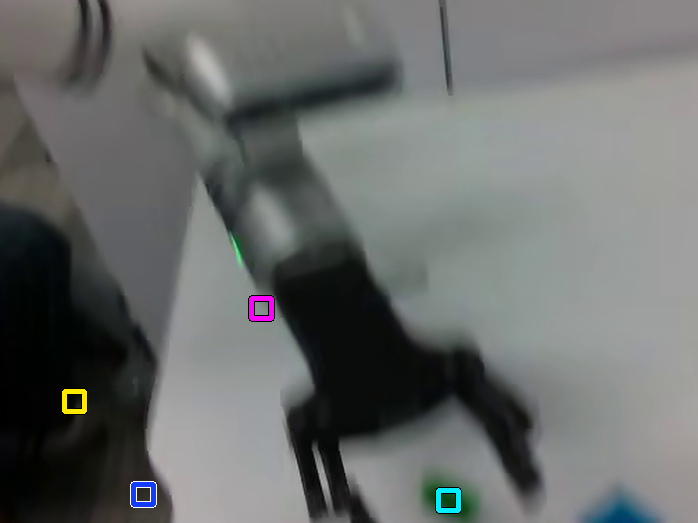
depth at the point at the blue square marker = 1400 millimeters.
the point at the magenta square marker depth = 603 millimeters.
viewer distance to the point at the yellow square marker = 1487 millimeters.
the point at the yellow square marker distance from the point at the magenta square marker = 999 millimeters.
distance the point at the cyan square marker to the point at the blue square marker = 1061 millimeters.
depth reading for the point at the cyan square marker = 449 millimeters.
